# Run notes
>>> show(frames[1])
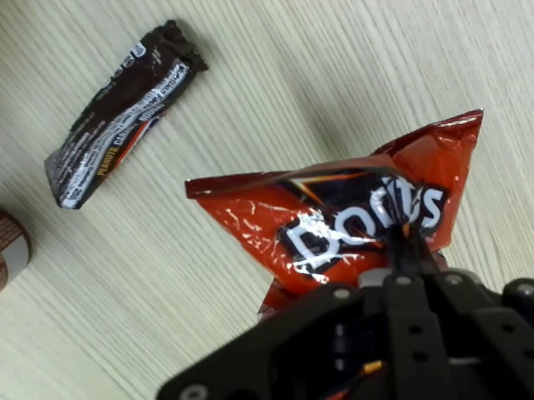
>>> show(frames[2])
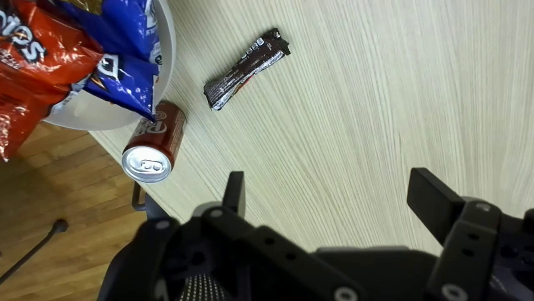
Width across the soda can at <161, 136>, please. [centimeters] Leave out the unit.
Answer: 5.6
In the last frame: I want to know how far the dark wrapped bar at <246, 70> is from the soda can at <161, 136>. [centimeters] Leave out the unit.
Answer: 12.9
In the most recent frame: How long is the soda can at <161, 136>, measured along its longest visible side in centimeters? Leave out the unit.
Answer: 11.2
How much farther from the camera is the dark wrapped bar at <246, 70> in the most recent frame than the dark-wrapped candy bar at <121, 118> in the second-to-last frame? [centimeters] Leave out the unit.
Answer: 13.1
